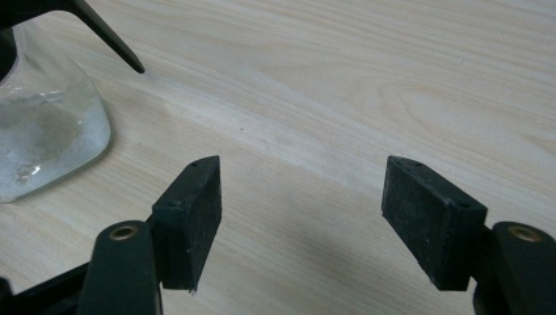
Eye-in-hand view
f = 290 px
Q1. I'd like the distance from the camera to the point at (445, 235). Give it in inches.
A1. 2.7 inches.

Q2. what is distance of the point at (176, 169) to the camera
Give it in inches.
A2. The camera is 6.3 inches from the point at (176, 169).

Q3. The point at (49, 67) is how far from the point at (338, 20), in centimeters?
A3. The distance is about 20.4 centimeters.

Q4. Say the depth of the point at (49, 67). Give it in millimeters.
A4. About 196 millimeters.

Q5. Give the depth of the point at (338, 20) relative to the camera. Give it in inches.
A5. Estimated at 7.8 inches.

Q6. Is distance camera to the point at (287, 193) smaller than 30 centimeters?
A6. yes

